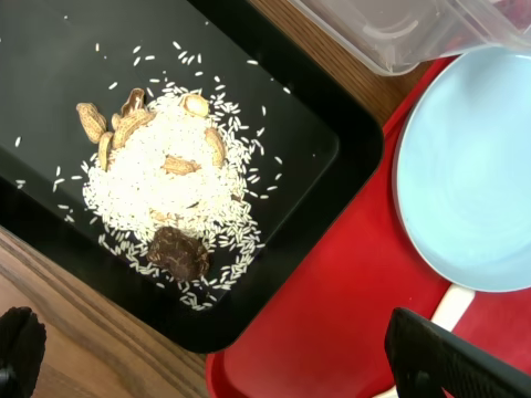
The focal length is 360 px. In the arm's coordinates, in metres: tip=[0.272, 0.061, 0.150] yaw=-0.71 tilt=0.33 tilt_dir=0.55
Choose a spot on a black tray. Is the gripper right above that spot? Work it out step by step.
Black tray: at (323, 134)
Spot straight below the gripper: (190, 217)
Offset right in the image ≈ 0.094 m
Offset up in the image ≈ 0.057 m
Image right, in the arm's axes = (cos(yaw), sin(yaw)) = (cos(-0.71), sin(-0.71)) = (0.758, -0.652)
Image up, in the arm's axes = (-sin(yaw), cos(yaw)) = (0.652, 0.758)
Move = offset right * image right + offset up * image up = 0.094 * (0.758, -0.652) + 0.057 * (0.652, 0.758) = (0.108, -0.018) m
New position = tip + move = (0.272, 0.061) + (0.108, -0.018) = (0.380, 0.043) m
Length of the move = sqrt(0.108^2 + (-0.018)^2) = 0.109 m
Lined up (within 0.02 m)? 0.109 >= 0.02, so no
